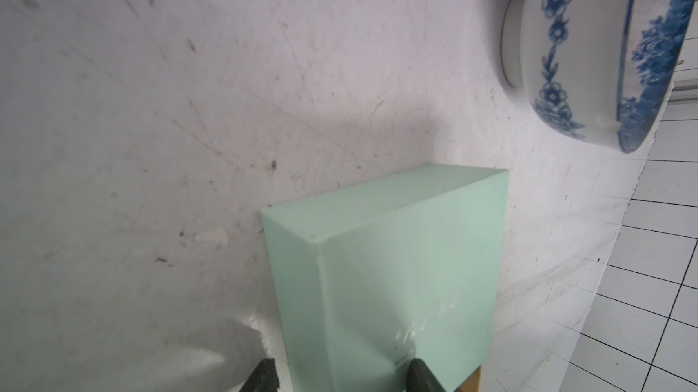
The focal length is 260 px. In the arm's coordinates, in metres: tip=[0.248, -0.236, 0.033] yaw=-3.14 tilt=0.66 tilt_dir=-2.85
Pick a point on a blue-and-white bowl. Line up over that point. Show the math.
Blue-and-white bowl: pixel (594, 46)
Where the gripper would land: (328, 368)
Offset right in the picture: about 0.094 m
Offset up in the picture: about 0.104 m
Picture right, in the arm's axes = (cos(yaw), sin(yaw)) = (cos(-3.14), sin(-3.14)) = (-1.000, -0.002)
Picture up, in the arm's axes = (-sin(yaw), cos(yaw)) = (0.002, -1.000)
Move = offset right * picture right + offset up * picture up = 0.094 * (-1.000, -0.002) + 0.104 * (0.002, -1.000) = (-0.094, -0.104) m
Target = tip + move = (0.248, -0.236) + (-0.094, -0.104) = (0.154, -0.340) m
Length of the move = sqrt((-0.094)^2 + (-0.104)^2) = 0.140 m
Already lined up (within 0.02 m)? 0.140 >= 0.02, so no
